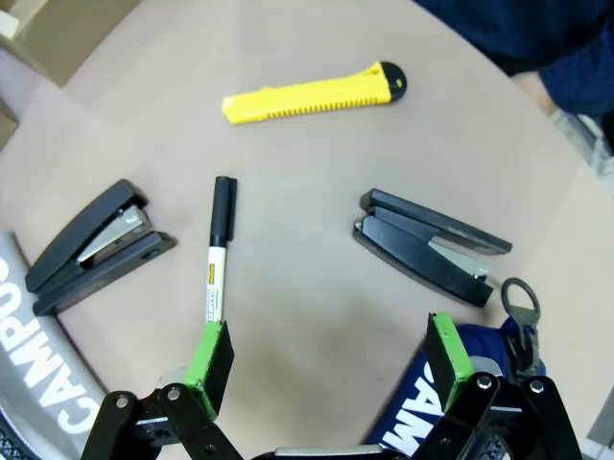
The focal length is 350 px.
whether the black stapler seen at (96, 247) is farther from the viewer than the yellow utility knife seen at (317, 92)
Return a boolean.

false

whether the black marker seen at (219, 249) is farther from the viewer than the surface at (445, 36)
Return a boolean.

false

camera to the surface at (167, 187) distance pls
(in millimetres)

It's about 240 mm away.

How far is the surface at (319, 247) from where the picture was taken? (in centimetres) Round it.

I'd estimate 25 cm.

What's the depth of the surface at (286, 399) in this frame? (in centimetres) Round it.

Depth: 24 cm.

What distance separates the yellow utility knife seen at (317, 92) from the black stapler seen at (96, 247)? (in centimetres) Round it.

19 cm

